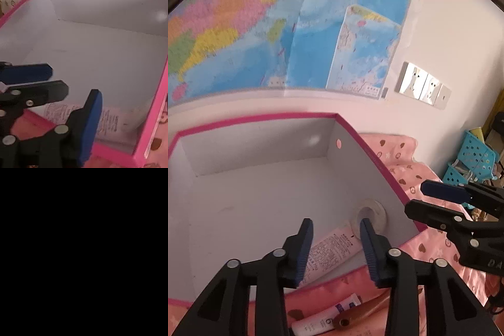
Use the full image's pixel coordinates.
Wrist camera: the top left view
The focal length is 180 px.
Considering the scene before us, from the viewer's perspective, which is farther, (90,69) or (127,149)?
(90,69)

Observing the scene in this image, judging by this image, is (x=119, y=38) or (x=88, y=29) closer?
(x=119, y=38)

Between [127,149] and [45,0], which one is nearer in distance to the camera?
[127,149]

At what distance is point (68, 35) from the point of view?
14.93 inches

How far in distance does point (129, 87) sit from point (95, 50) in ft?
0.34

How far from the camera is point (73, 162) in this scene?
0.07 metres

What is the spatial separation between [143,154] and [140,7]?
234mm

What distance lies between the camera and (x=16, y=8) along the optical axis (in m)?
0.32

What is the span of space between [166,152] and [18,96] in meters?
0.18

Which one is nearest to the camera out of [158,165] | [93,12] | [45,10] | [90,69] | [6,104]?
[6,104]

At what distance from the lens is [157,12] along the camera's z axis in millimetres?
266

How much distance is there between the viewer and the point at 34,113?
165mm

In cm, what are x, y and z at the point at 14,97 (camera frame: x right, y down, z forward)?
(-5.1, 1.1, 12.4)

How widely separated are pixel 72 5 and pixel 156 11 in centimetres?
18.0

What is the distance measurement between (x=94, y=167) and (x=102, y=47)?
21.1cm

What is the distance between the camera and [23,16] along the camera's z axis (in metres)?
0.34

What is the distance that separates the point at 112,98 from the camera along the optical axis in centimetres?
26.4

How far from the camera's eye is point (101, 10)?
1.082 ft

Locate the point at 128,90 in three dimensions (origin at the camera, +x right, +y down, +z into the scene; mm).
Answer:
(65, 11, 264)

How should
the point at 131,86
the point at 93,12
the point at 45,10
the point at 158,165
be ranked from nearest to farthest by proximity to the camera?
the point at 158,165 < the point at 131,86 < the point at 93,12 < the point at 45,10

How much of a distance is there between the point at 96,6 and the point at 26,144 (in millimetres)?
306

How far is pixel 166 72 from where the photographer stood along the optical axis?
0.515 feet

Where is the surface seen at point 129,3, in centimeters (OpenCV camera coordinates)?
(7.5, -13.9, 28.2)
